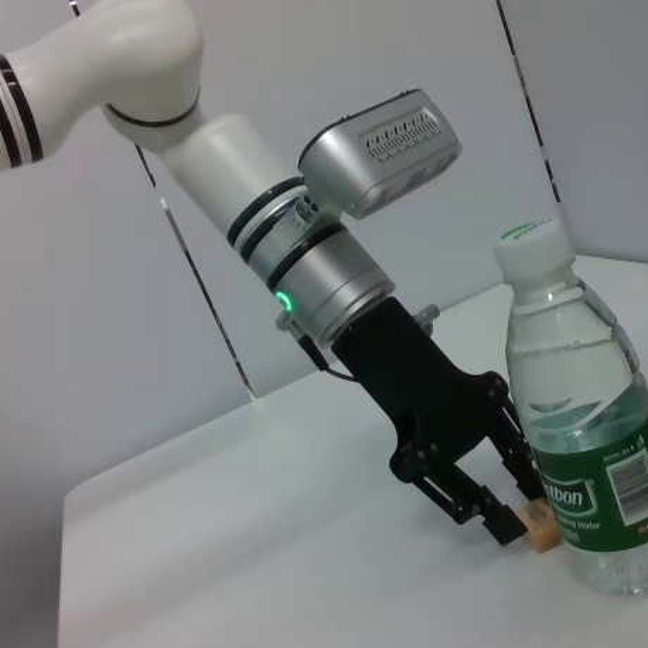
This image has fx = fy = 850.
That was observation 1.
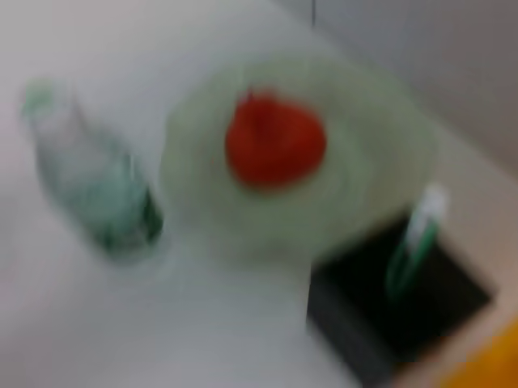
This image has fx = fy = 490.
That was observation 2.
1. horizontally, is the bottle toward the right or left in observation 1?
Right.
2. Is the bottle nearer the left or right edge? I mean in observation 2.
Left.
